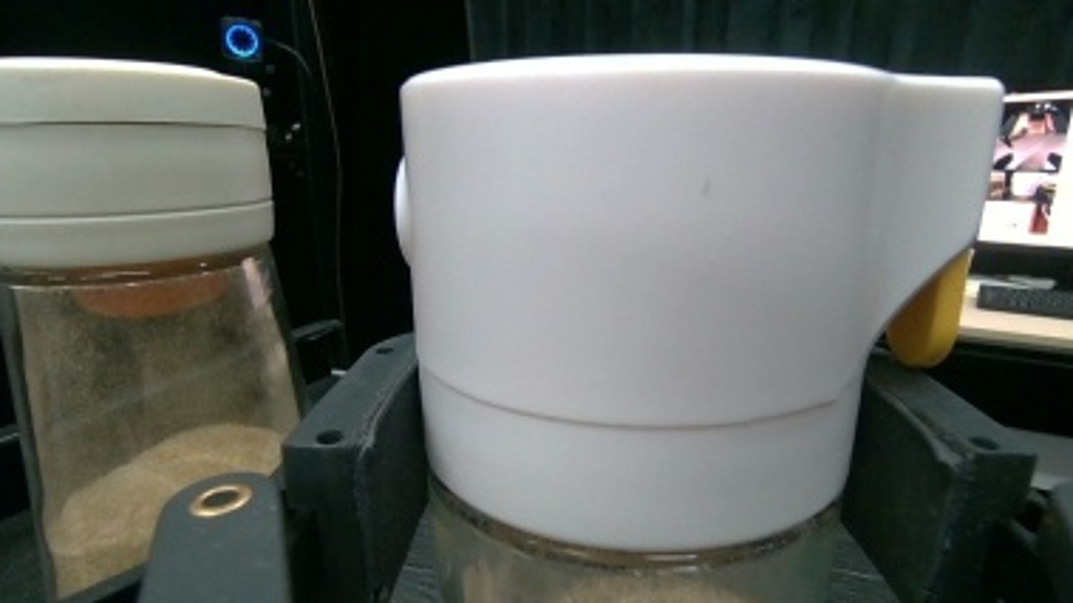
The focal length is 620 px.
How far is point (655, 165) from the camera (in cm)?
5.5
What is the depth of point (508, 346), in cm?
6.5
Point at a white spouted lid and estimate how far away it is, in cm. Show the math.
Location: (123, 179)
Edge pixels: (121, 60), (121, 261)
Span in the image = 261 - 60 = 201 px
True span ≈ 3.5 cm
Depth = focal length * true span / span in the image = 620 * 3.5 / 201 = 10.8 cm
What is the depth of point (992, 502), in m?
0.068
